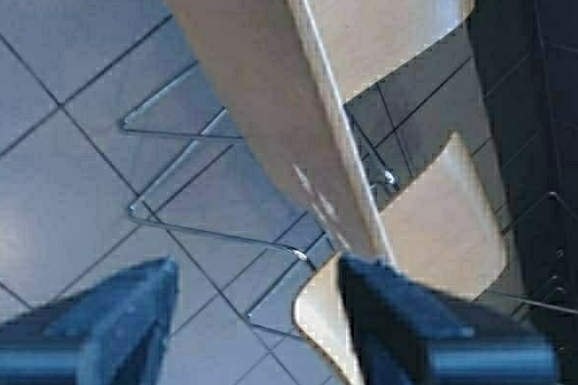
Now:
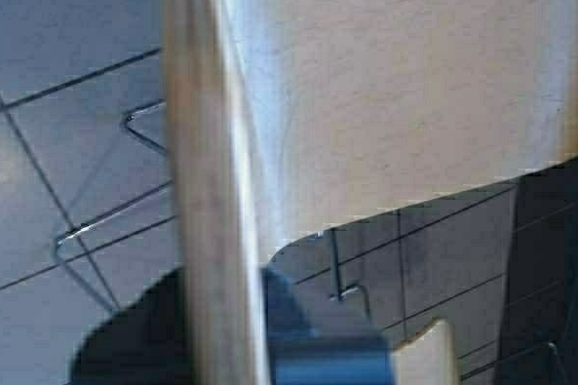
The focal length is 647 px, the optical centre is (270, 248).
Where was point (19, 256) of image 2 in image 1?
[104, 228]
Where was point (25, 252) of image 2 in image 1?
[108, 223]
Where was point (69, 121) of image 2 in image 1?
[110, 96]
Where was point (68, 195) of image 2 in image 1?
[127, 161]
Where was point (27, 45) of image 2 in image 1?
[63, 43]
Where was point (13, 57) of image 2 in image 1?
[55, 56]
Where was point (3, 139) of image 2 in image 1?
[66, 128]
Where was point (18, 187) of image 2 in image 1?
[88, 166]
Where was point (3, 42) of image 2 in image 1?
[45, 46]
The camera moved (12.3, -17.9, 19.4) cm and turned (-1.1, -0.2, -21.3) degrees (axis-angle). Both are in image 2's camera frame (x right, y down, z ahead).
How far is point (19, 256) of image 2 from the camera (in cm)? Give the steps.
In image 1: (104, 228)
Lens distortion: small
Without the rotation = (104, 228) rotated by (1.1, 0.2, 21.3) degrees = (127, 157)
Disparity in x = 127 - 19 = 108 px
Pixels from centre = 127 - 270 = -143 px
Depth = (focal length * move right - pixels from centre * move ahead) / disparity = (647 * 12.3 - (-143) * 19.4) / 108 = (7958.1 - (-2774.2)) / 108 = 10732.3 / 108 = 99.4 cm
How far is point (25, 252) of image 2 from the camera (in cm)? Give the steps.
In image 1: (108, 223)
Lens distortion: small
Without the rotation = (108, 223) rotated by (1.1, 0.2, 21.3) degrees = (133, 154)
Disparity in x = 133 - 25 = 108 px
Pixels from centre = 133 - 270 = -137 px
Depth = (focal length * move right - pixels from centre * move ahead) / disparity = (647 * 12.3 - (-137) * 19.4) / 108 = (7958.1 - (-2657.8)) / 108 = 10615.9 / 108 = 98.3 cm
